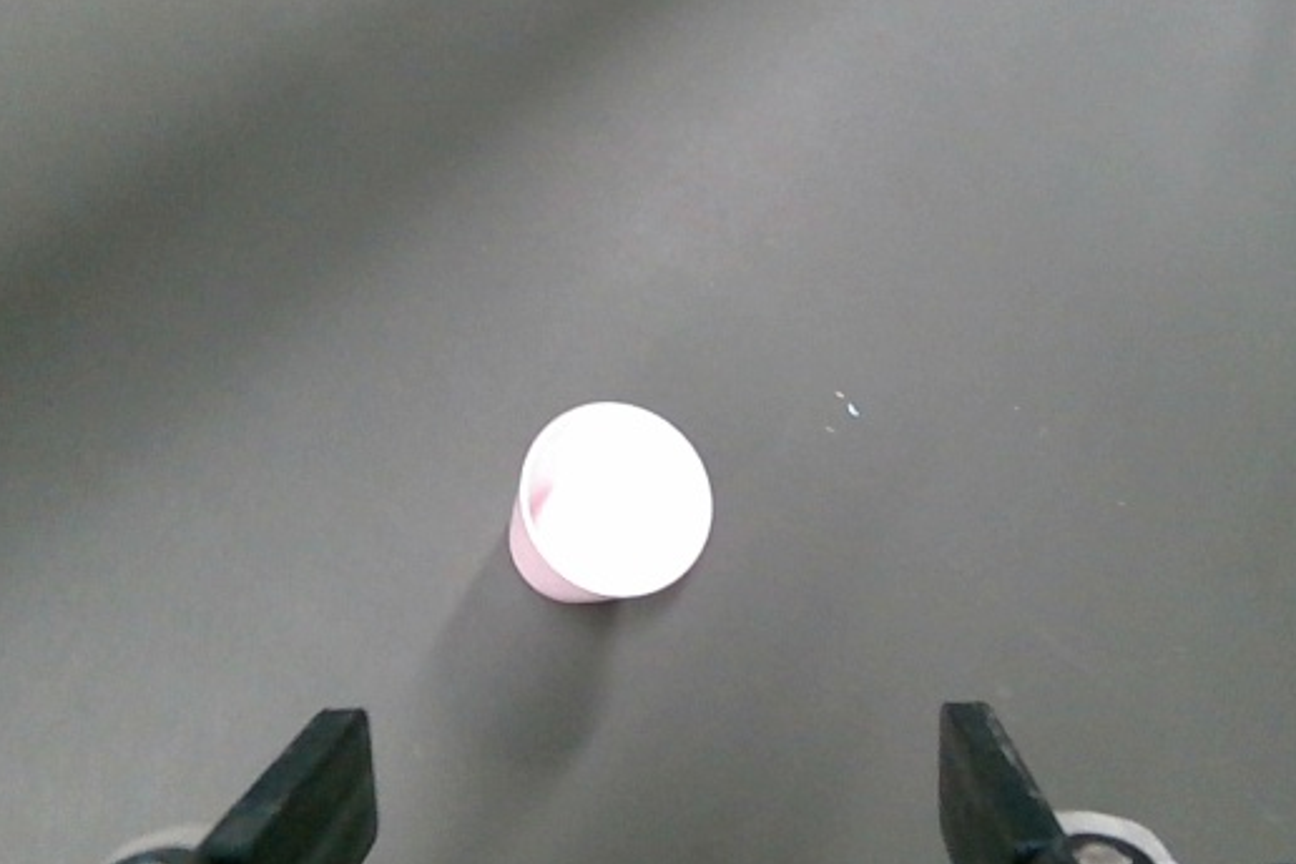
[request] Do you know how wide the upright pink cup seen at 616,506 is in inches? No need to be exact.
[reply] I'd estimate 3 inches.
